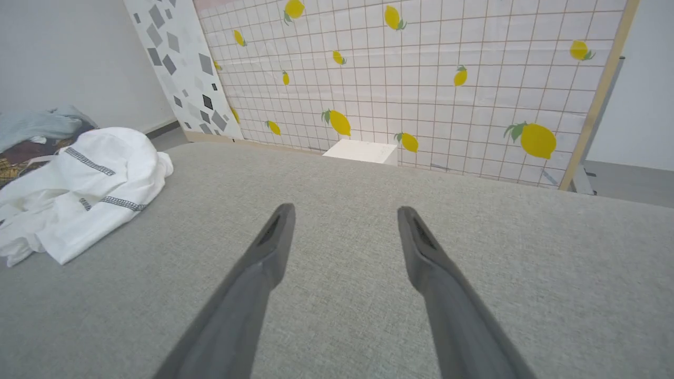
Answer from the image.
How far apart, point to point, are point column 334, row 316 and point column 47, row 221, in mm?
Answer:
Close to 360 mm.
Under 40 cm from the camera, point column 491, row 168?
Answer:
No.
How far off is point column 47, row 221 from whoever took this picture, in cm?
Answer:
28.9 cm or so.
